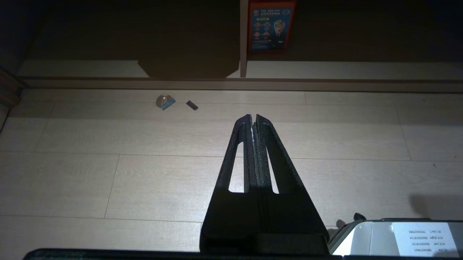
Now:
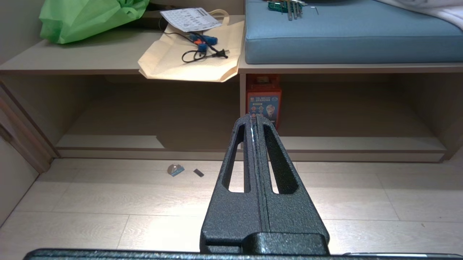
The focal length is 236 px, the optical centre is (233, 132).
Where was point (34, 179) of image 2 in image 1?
[6, 115]
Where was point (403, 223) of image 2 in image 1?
[413, 163]
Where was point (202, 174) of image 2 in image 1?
[196, 107]
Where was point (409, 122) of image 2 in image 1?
[452, 41]
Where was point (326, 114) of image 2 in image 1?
[348, 30]
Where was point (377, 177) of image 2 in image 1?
[395, 111]
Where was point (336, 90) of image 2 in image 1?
out of view
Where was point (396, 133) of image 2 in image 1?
[431, 56]
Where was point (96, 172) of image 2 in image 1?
[75, 106]
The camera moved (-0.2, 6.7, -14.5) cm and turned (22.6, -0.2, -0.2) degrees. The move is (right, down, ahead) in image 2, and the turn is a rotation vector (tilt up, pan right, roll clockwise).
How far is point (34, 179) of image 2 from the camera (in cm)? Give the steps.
Match in image 1: (6, 115)
Lens distortion: small
With the camera's turn undone = (6, 115) rotated by (-22.6, 0.2, 0.2) degrees = (-4, 210)
Parallax in x = -4 - 34 = -38 px
Pixels from centre = -4 - 233 = -237 px
Depth = (focal length * move right - pixels from centre * move ahead) / parallax = (236 * (-0.2) - (-237) * (-14.5)) / (-38) = (-47.2 - 3436.5) / (-38) = -3483.7 / (-38) = 91.7 cm
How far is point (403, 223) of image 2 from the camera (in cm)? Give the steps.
Match in image 1: (413, 163)
Lens distortion: small
With the camera's turn undone = (413, 163) rotated by (-22.6, 0.2, 0.2) degrees = (441, 270)
Parallax in y = 270 - 223 = 47 px
Pixels from centre = 270 - 132 = 138 px
Depth = (focal length * move down - pixels from centre * move ahead) / parallax = (236 * 6.7 - 138 * (-14.5)) / 47 = (1581.2 - (-2001)) / 47 = 3582.2 / 47 = 76.2 cm
